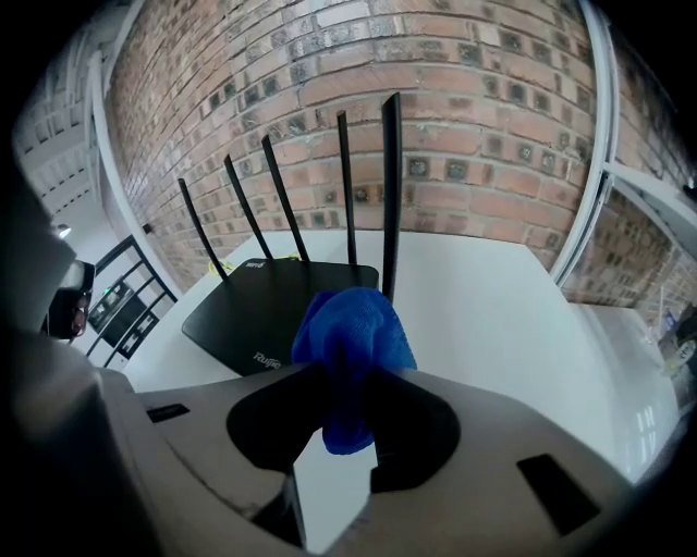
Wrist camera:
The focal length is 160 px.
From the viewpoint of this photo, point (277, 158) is 0.353 meters away.
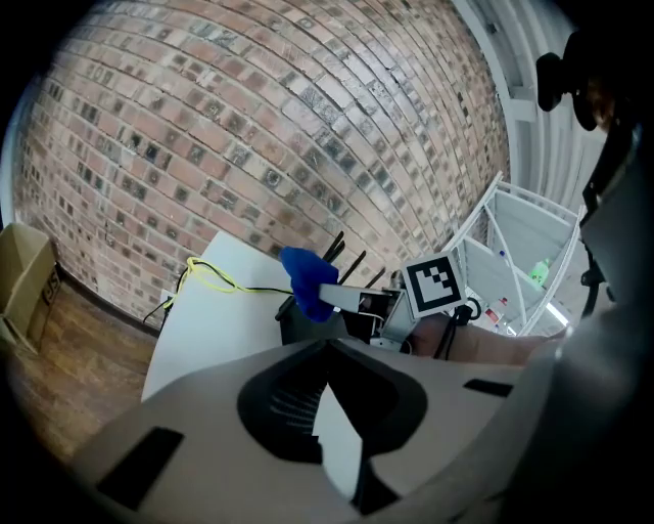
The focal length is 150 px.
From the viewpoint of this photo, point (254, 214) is 0.434 meters away.
